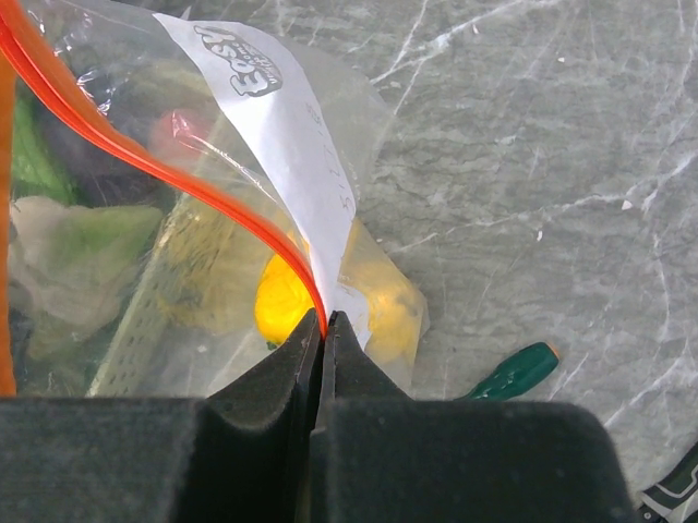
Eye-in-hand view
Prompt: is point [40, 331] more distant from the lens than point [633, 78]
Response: no

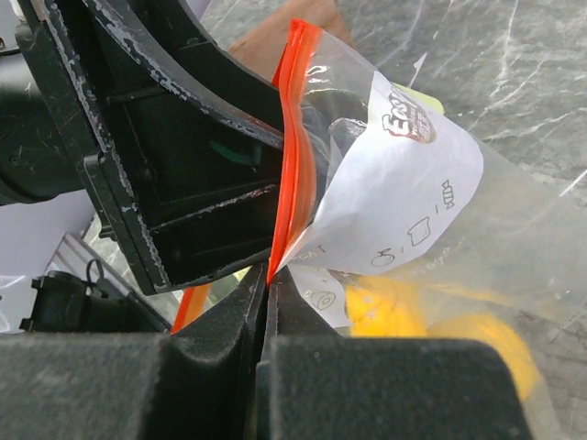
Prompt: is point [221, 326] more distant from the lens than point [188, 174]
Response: no

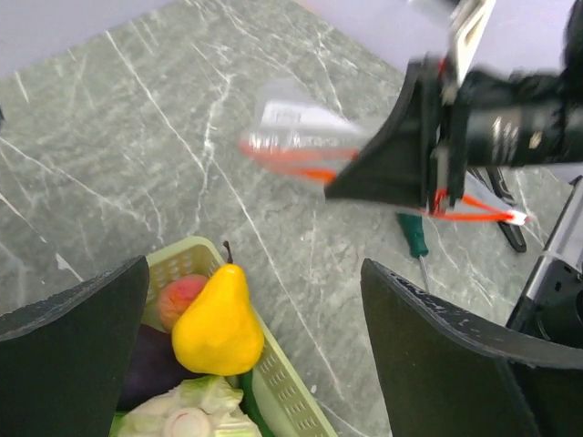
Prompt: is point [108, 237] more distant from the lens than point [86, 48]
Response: no

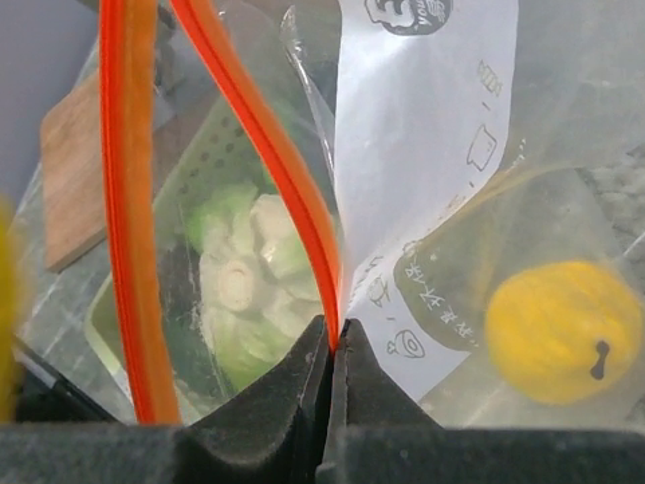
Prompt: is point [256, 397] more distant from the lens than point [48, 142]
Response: no

